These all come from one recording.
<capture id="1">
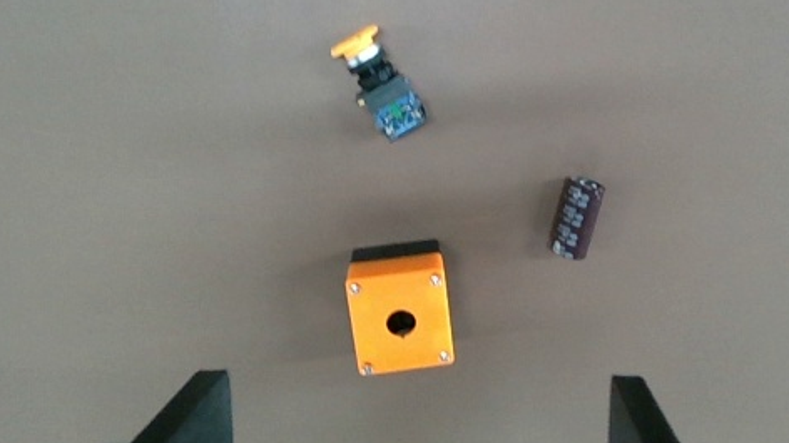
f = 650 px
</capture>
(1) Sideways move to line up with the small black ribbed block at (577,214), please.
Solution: Right 0.100 metres
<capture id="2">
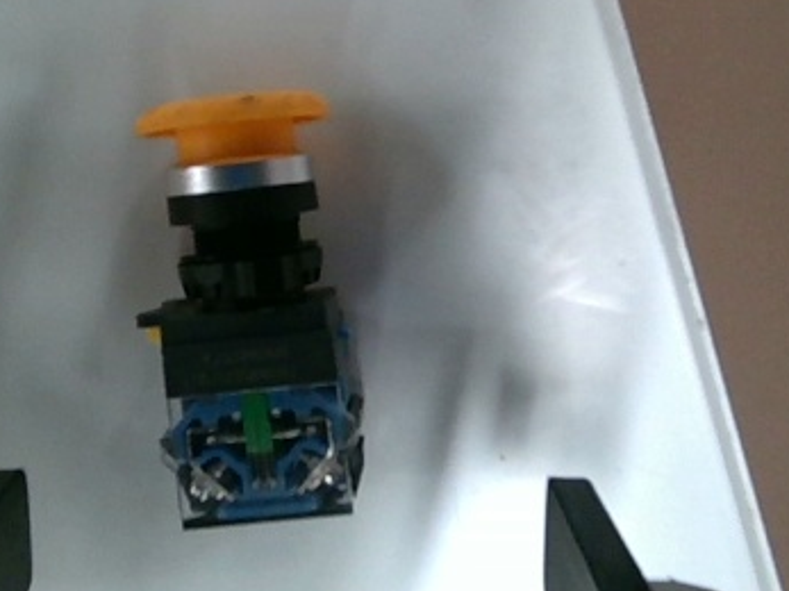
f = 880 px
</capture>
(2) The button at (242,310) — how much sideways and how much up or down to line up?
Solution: Left 0.010 metres, then up 0.035 metres
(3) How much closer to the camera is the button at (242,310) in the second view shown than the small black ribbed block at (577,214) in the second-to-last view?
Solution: 0.347 metres
